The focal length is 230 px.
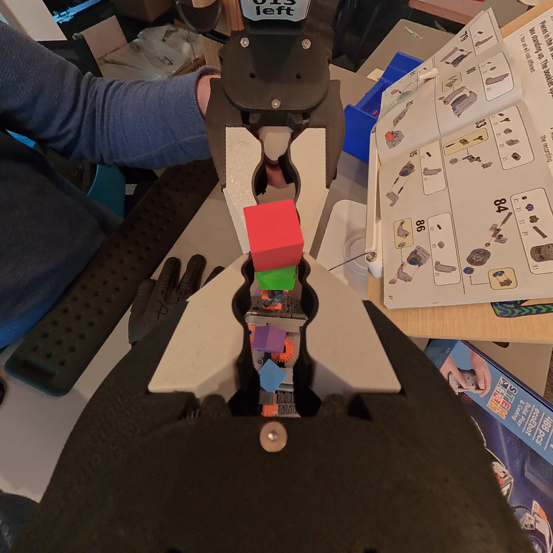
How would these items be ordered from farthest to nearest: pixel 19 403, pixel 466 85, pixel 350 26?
1. pixel 350 26
2. pixel 19 403
3. pixel 466 85

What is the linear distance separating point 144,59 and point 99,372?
274.5cm

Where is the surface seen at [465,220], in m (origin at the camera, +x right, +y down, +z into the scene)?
(0.167, -0.050, 0.205)

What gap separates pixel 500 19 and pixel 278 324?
2030 mm

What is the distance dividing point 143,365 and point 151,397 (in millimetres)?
12

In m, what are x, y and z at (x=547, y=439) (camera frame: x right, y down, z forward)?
(0.337, 0.203, 0.289)

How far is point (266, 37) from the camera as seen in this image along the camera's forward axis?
152mm

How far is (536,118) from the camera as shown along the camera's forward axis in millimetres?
196

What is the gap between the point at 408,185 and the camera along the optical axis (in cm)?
25.0

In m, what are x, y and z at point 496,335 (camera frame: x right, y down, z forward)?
(0.163, 0.044, 0.171)

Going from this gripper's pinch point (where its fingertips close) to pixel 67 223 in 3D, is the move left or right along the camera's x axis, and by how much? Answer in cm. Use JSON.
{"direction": "left", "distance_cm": 32.5}

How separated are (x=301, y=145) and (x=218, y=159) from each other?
5.8cm

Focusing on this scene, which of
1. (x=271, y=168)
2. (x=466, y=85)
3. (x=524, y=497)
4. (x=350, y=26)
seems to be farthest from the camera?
(x=350, y=26)

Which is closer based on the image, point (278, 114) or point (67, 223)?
point (278, 114)

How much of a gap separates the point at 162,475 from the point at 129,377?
1.18 inches

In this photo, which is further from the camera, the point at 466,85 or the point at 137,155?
the point at 137,155

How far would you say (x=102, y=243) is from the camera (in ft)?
1.389

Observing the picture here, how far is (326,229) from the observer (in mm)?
456

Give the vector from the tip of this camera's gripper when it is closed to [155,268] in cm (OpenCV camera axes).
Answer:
(-22.0, 0.0, 27.1)

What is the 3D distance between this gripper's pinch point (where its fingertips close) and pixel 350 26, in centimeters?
233.3

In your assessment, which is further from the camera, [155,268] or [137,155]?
[155,268]

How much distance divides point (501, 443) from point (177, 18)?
12.200 ft

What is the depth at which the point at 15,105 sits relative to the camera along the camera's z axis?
0.273m

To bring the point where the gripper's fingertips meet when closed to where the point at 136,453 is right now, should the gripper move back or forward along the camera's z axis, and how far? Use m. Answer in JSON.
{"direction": "back", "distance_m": 0.106}

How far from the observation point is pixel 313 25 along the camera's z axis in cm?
261.8

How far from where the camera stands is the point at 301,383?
26.2cm

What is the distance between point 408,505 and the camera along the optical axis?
41 mm
